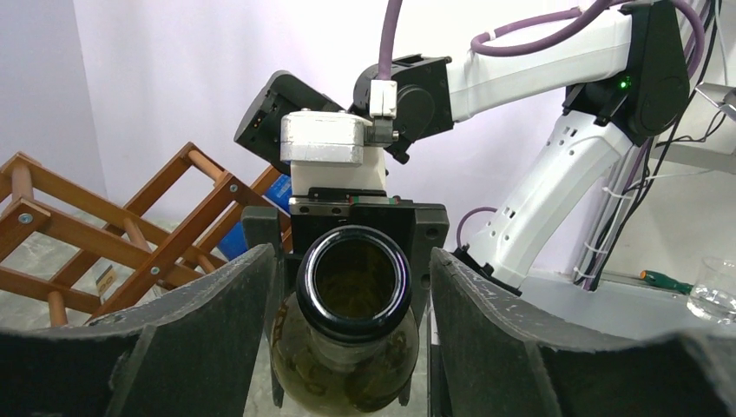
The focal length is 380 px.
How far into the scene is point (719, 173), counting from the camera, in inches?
about 28.0 inches
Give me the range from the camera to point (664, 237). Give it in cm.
about 76.2 centimeters
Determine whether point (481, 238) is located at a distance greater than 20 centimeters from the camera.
yep
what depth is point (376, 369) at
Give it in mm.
about 164 millimeters
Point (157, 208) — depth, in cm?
about 80.3 centimeters
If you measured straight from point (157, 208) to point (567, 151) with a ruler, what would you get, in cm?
about 78.2 centimeters
